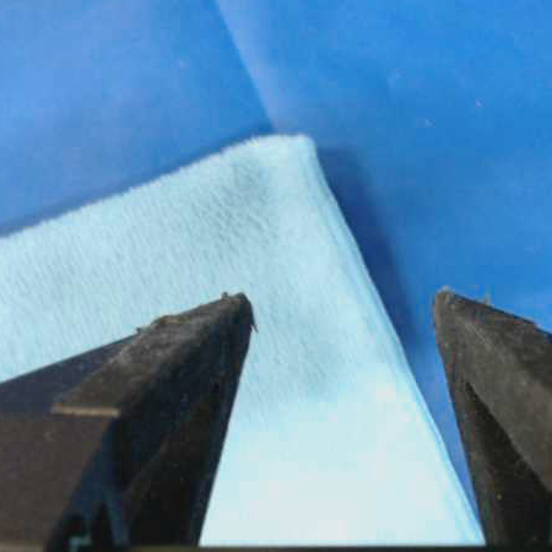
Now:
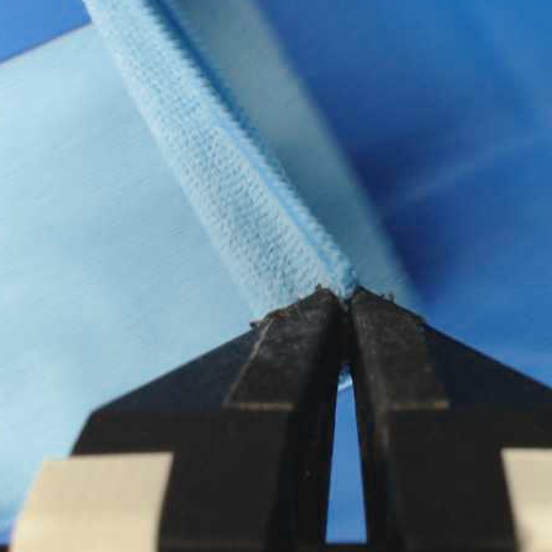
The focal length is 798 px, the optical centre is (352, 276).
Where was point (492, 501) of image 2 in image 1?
on the gripper
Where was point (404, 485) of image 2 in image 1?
on the gripper
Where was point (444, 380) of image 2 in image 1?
on the gripper
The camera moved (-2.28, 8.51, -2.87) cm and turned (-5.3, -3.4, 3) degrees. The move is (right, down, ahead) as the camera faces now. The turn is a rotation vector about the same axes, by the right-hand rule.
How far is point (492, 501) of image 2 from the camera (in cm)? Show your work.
Match in image 1: it moves with the camera, so can't triangulate
Depth ≈ 7.0 cm
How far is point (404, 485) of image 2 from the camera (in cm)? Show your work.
Match in image 1: it moves with the camera, so can't triangulate
Depth ≈ 7.2 cm
